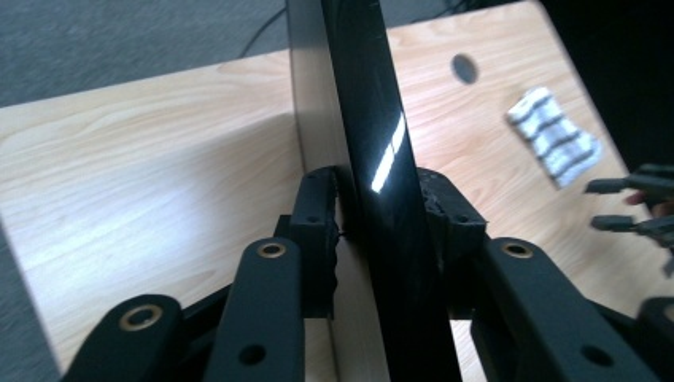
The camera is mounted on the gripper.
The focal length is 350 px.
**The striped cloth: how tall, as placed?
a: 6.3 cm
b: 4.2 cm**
b

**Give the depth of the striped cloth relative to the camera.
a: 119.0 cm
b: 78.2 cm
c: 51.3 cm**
c

